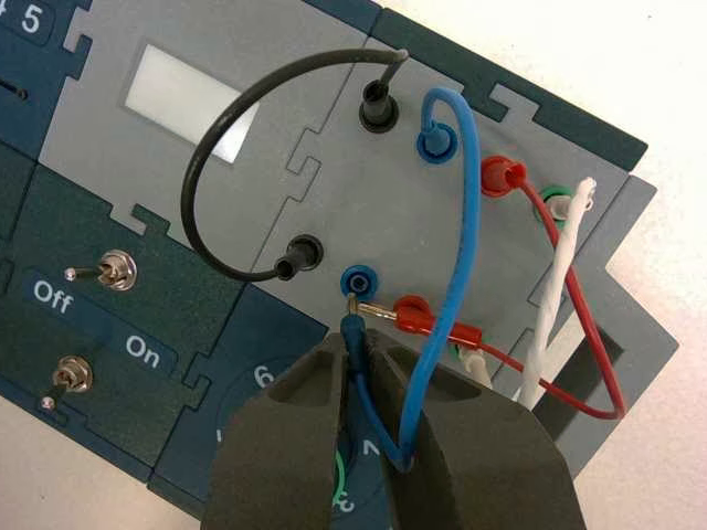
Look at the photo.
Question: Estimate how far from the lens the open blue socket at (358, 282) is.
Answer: 17.6 cm

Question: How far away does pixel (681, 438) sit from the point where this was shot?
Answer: 26.2 cm

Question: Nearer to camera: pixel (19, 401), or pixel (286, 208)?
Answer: pixel (286, 208)

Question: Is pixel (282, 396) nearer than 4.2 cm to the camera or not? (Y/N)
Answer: N

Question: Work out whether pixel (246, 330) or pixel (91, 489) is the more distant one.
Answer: pixel (91, 489)

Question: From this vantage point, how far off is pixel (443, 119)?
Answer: 16.2 cm

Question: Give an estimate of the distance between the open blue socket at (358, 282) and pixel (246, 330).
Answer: 4.9 cm

